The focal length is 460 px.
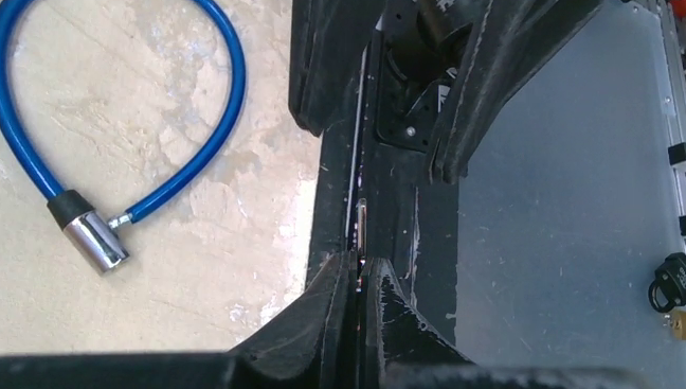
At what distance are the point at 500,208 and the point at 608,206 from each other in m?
0.19

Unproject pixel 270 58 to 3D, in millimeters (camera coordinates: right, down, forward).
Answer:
(-66, -126, 428)

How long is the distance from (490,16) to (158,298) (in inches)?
12.35

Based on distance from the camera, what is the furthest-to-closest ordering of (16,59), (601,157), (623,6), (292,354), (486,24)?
1. (623,6)
2. (601,157)
3. (16,59)
4. (486,24)
5. (292,354)

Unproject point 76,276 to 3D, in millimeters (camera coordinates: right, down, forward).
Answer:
(-180, 55, 326)

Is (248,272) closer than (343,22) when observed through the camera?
No

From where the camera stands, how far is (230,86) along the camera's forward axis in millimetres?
406

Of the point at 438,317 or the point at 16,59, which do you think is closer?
the point at 16,59

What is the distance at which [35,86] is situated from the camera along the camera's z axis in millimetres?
346

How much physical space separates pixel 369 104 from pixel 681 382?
0.53 m

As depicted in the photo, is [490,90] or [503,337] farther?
[503,337]

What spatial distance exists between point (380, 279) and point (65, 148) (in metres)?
0.31

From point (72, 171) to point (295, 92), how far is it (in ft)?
0.95

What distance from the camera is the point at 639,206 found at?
59.1cm

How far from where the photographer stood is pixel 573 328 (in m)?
0.49

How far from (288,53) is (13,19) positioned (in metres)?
0.21

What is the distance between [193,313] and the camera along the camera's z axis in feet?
1.14

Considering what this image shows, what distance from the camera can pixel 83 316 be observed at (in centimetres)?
32.1

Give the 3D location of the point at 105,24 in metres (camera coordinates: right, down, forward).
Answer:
(-0.188, -0.135, 0.377)

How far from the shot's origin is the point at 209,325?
35.0cm

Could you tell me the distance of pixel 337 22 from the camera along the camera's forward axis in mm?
111

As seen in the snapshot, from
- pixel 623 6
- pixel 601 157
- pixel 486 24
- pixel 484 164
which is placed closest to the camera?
pixel 486 24

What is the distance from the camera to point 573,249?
20.33 inches
